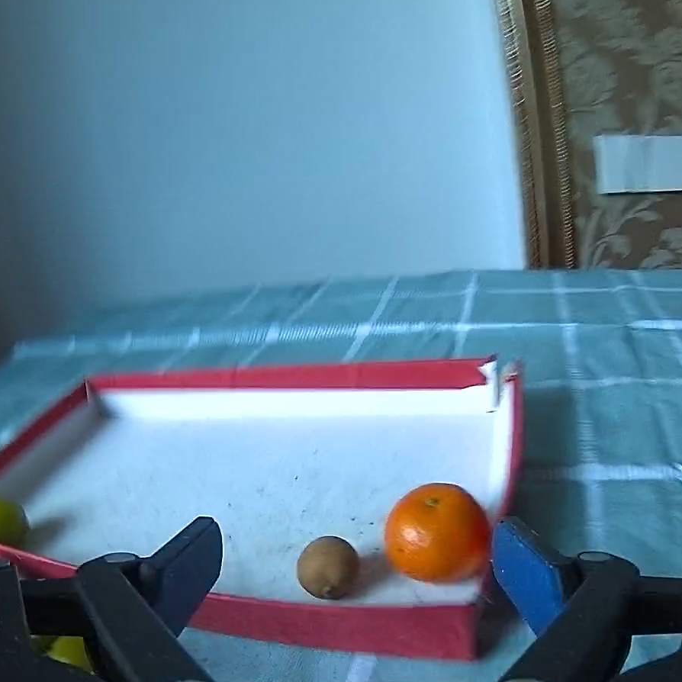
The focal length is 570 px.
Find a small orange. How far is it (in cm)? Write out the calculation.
Pixel: (438, 535)
Edge pixels: (437, 483), (437, 582)
Size in the image = 582 − 483 = 99 px
True size ≈ 4.1 cm
Distance from the camera = focal length × true size ÷ size in the image = 570 × 4.1 ÷ 99 = 23.6 cm
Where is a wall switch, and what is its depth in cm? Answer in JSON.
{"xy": [632, 162], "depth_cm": 74.8}
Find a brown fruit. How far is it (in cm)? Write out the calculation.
Pixel: (327, 566)
Edge pixels: (302, 551), (353, 583)
Size in the image = √((353 − 302)² + (583 − 551)²) = 60 px
True size ≈ 2.5 cm
Distance from the camera = focal length × true size ÷ size in the image = 570 × 2.5 ÷ 60 = 23.8 cm
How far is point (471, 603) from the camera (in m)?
0.180
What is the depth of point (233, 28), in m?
0.743
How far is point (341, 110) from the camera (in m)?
0.801
